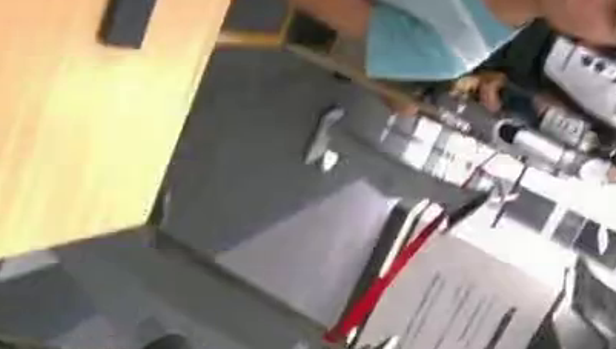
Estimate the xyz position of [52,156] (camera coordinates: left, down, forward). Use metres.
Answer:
(0.231, -0.016, 0.594)

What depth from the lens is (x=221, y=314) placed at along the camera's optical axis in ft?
5.04

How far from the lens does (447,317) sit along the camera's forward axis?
515.8 centimetres

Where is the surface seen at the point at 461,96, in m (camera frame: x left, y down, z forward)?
(-0.443, -0.225, 1.976)

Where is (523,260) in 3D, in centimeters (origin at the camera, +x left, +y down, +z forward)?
(-158.4, 64.4, 496.2)

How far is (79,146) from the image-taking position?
62.1cm

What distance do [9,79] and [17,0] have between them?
0.06m

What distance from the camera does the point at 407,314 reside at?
5.30 metres

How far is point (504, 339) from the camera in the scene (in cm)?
495.4

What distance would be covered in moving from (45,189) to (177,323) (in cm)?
96.9

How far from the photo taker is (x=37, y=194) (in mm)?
596

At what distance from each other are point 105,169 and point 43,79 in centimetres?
15.4

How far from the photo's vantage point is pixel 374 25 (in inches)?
38.85

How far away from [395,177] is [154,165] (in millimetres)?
2386

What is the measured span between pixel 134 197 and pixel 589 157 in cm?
144.8

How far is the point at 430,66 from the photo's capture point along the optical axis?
1.00 meters

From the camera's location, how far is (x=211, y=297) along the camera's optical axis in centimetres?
157.5
